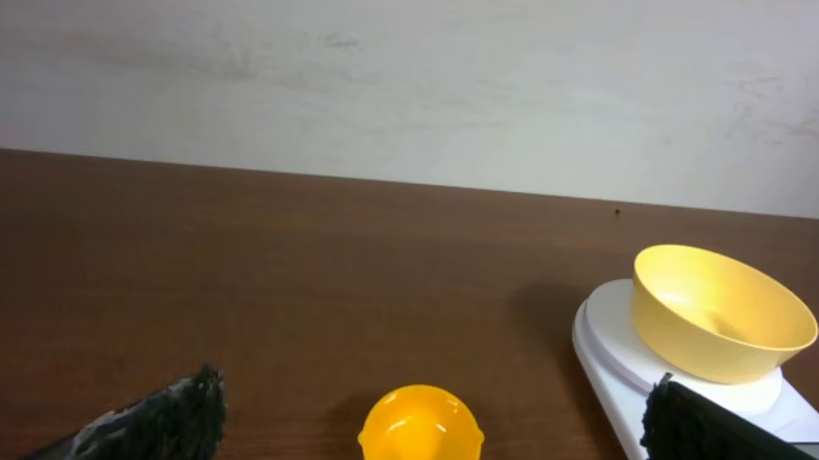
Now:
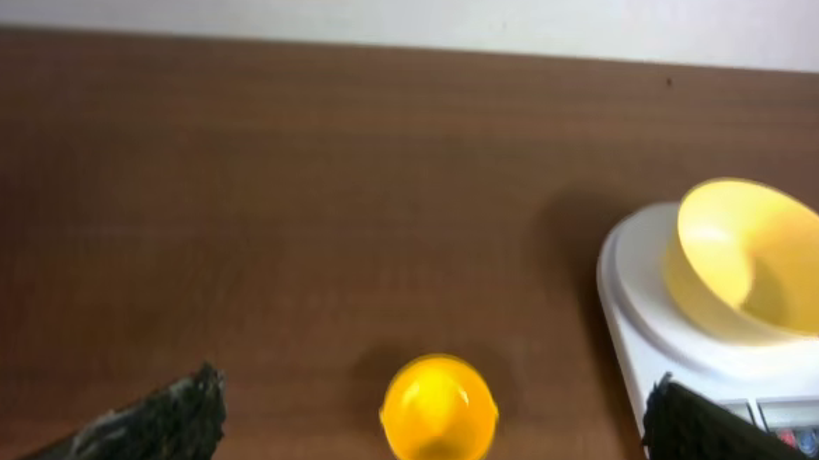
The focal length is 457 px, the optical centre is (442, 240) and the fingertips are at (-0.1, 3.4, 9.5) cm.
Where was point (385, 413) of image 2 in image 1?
[366, 434]
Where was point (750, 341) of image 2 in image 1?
[730, 377]
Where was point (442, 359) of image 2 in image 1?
[425, 387]
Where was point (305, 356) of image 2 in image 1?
[282, 402]
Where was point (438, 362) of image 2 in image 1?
[421, 388]
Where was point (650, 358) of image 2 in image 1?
[634, 399]
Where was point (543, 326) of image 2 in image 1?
[525, 382]
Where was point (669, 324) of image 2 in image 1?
[648, 367]
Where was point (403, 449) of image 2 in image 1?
out of view
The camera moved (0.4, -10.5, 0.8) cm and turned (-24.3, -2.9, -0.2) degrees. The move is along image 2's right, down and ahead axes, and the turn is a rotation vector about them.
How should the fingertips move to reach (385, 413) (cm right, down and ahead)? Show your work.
Match in image 1: (366, 434)
Lens distortion: small
With the camera's turn undone = (366, 434) rotated by (24.3, 2.9, 0.2) degrees = (395, 229)
Shift in y = 229 - 413 = -184 px
Pixels from centre = 229 - 240 = -11 px
Depth = (focal length · move down - pixels from centre · move ahead) / shift = (457 · (-10.5) - (-11) · 0.8) / (-184) = (-4798.5 - (-8.8)) / (-184) = -4789.7 / (-184) = 26.0 cm
Right of the camera = (x - centre x) · depth / focal length = (385 - 442) · 26.0 / 457 = -3.2 cm
Down from the camera = (y - centre y) · depth / focal length = (413 - 240) · 26.0 / 457 = 9.8 cm
From the fingertips = (right, down, depth) - fingertips = (-3.2, 9.8, 26.0) - (-0.1, 3.4, 9.5) = (-3.1, 6.4, 16.5) cm
If I closed now, would that point be between the fingertips? no
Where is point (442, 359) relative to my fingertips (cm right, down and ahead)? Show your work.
Match in image 1: (425, 387)
Lens distortion: small
With the camera's turn undone = (425, 387) rotated by (24.3, 2.9, 0.2) degrees = (449, 188)
Shift in y = 188 - 359 = -171 px
Pixels from centre = 188 - 240 = -52 px
Depth = (focal length · move down - pixels from centre · move ahead) / shift = (457 · (-10.5) - (-52) · 0.8) / (-171) = (-4798.5 - (-41.6)) / (-171) = -4756.9 / (-171) = 27.8 cm
Right of the camera = (x - centre x) · depth / focal length = (442 - 442) · 27.8 / 457 = 0.0 cm
Down from the camera = (y - centre y) · depth / focal length = (359 - 240) · 27.8 / 457 = 7.2 cm
From the fingertips = (right, down, depth) - fingertips = (0.0, 7.2, 27.8) - (-0.1, 3.4, 9.5) = (0.1, 3.8, 18.3) cm
If I closed now, would that point be between the fingertips? no
